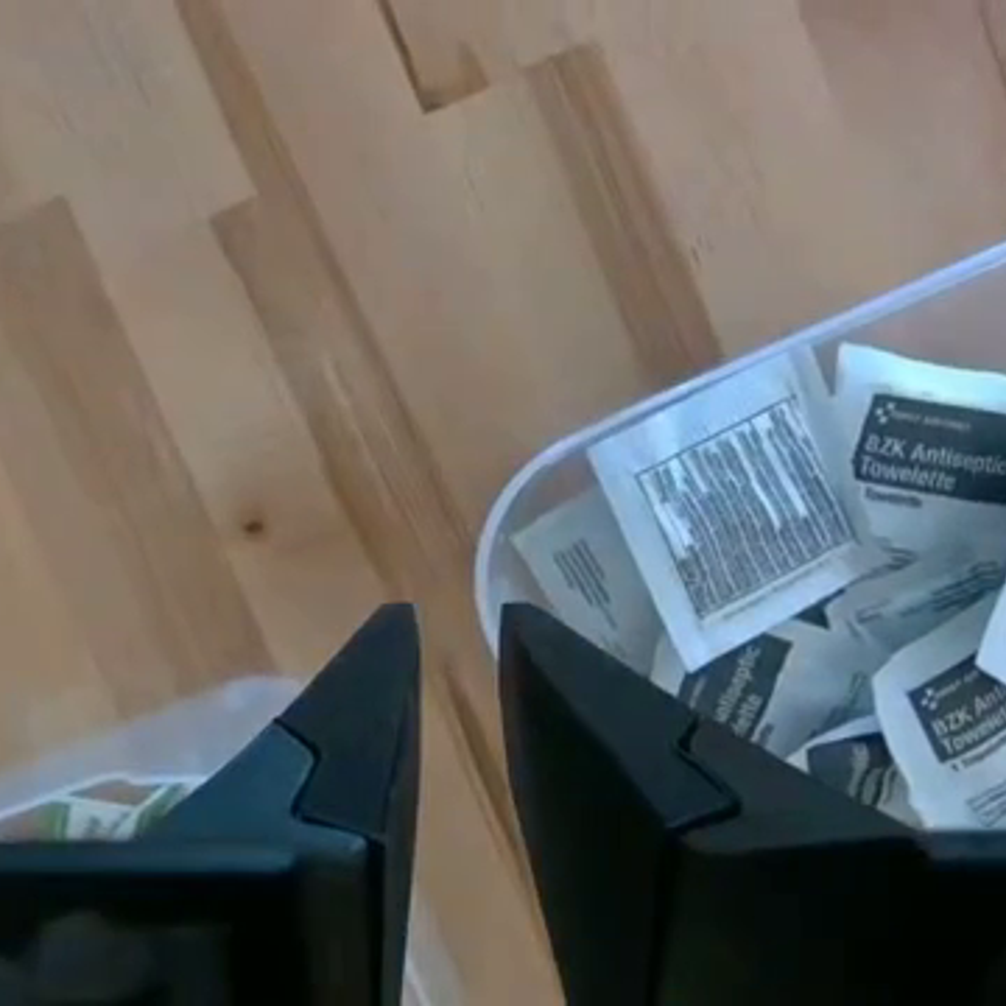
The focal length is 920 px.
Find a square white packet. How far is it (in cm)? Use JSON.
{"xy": [945, 423], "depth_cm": 20.0}
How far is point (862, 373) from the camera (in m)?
0.200
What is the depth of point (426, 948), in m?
0.240
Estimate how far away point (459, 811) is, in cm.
23.5
